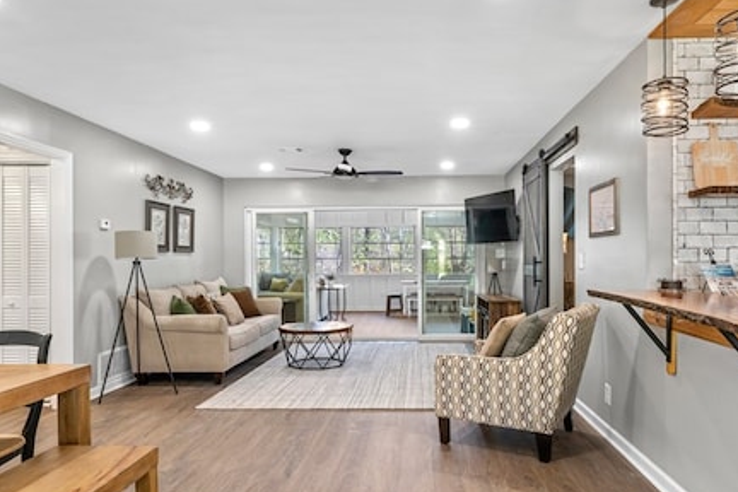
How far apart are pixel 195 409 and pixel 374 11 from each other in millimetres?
3373

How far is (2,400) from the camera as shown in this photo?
1.80 metres

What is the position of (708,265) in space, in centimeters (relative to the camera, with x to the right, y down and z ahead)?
(175, 10, 255)

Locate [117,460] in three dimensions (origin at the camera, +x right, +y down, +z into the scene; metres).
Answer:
(-0.94, 0.80, 2.03)

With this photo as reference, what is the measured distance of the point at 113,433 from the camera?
379cm

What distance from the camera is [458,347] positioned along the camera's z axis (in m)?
6.97

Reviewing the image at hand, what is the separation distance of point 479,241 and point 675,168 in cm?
404

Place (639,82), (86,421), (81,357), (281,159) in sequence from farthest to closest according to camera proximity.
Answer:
(281,159) → (81,357) → (639,82) → (86,421)

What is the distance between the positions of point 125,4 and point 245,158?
3.75 meters

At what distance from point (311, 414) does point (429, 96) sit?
2582 mm

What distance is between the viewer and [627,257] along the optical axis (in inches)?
120

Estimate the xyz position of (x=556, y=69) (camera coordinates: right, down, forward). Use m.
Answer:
(1.20, -1.13, 3.26)

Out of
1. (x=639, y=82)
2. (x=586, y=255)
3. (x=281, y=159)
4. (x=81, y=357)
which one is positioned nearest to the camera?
(x=639, y=82)

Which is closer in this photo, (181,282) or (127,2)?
(127,2)

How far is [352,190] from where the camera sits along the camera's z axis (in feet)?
25.2

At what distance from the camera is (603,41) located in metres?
2.82

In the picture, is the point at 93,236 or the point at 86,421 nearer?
the point at 86,421

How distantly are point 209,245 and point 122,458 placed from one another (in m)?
5.50

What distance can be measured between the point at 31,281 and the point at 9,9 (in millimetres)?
2721

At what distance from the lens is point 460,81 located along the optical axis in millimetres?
3499

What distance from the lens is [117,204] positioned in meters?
5.20

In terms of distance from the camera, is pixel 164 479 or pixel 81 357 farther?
pixel 81 357

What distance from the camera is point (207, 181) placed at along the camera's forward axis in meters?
7.33
